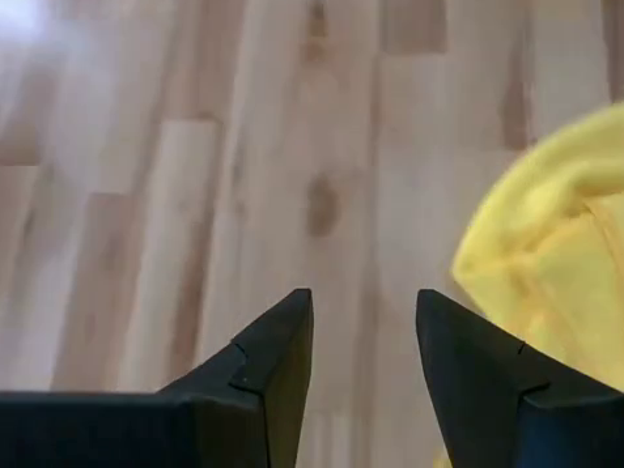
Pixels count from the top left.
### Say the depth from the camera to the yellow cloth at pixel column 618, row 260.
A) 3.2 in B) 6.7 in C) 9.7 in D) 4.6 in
B) 6.7 in

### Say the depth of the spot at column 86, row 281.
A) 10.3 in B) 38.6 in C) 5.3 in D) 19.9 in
A) 10.3 in

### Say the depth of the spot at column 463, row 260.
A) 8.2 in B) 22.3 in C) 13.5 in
A) 8.2 in

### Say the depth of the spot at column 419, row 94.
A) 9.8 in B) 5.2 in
A) 9.8 in

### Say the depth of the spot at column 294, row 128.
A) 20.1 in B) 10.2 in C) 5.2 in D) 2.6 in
B) 10.2 in

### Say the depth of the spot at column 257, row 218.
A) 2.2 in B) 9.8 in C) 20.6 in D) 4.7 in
B) 9.8 in

